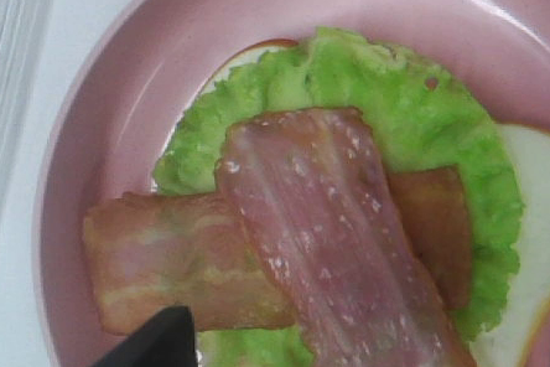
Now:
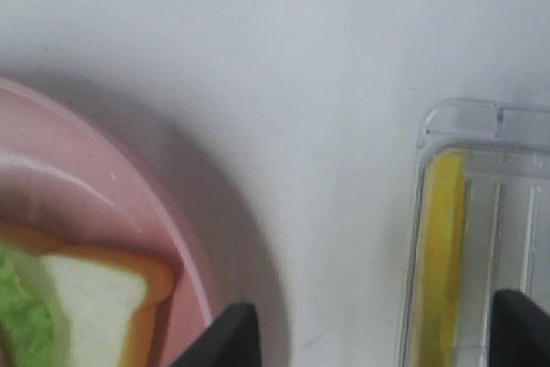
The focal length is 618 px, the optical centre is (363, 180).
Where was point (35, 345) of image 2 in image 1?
[499, 214]
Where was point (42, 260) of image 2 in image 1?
[506, 129]
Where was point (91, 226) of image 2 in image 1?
[525, 106]
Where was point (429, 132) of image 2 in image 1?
out of view
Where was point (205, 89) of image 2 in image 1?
out of view
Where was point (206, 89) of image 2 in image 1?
out of view
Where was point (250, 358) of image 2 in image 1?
on the gripper
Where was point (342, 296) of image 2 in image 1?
out of view
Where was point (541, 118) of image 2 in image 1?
out of view
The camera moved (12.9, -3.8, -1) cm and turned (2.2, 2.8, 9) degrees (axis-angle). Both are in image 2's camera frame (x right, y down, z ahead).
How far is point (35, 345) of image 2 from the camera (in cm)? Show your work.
Same point in image 1: (499, 214)
Lens distortion: small
Without the rotation = (499, 214) rotated by (-2.2, -2.8, -9) degrees = (473, 218)
Shift in x = 473 − 35 = 438 px
Pixels from centre = 473 − 363 = 110 px
Depth = (focal length × move right − pixels from centre × move ahead) ÷ shift = (618 × 12.9 − 110 × (-1)) ÷ 438 = (7972.2 − (-110)) ÷ 438 = 8082.2 ÷ 438 = 18.5 cm
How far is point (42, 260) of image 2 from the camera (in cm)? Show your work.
Same point in image 1: (506, 129)
Lens distortion: small
Without the rotation = (506, 129) rotated by (-2.2, -2.8, -9) degrees = (467, 134)
Shift in x = 467 − 42 = 425 px
Pixels from centre = 467 − 363 = 104 px
Depth = (focal length × move right − pixels from centre × move ahead) ÷ shift = (618 × 12.9 − 104 × (-1)) ÷ 425 = (7972.2 − (-104)) ÷ 425 = 8076.2 ÷ 425 = 19.0 cm
